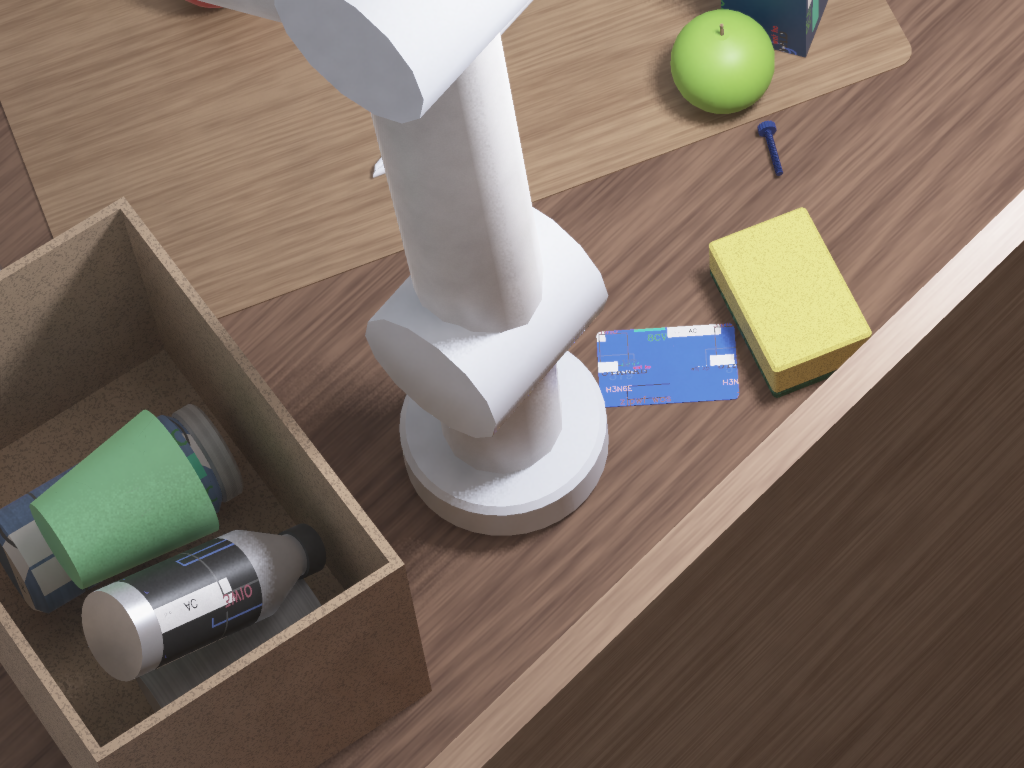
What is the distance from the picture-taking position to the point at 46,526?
79.13 inches

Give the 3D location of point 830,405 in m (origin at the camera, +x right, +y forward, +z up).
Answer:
(0.162, 1.792, -0.011)

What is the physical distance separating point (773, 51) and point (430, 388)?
380mm

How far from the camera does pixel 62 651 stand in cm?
211.7

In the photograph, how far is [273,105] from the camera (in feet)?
7.552

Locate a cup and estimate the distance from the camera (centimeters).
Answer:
(124, 504), 199.7 centimeters

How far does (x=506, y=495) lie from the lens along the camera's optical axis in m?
2.112

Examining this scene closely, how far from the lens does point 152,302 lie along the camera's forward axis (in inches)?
84.86

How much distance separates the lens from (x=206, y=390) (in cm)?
216.2

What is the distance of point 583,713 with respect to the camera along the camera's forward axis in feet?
5.812

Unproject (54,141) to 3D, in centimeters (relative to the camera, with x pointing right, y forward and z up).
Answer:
(-29.9, 230.0, 15.8)

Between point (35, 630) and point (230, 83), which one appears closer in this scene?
point (35, 630)

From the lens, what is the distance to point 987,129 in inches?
88.84

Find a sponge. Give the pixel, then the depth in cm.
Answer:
(788, 301), 216.4 cm

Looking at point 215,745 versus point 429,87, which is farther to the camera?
point 215,745

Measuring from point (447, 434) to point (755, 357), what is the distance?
20.5cm

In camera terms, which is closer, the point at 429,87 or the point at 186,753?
the point at 429,87

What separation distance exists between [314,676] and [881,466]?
345mm

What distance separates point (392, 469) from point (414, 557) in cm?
6.3
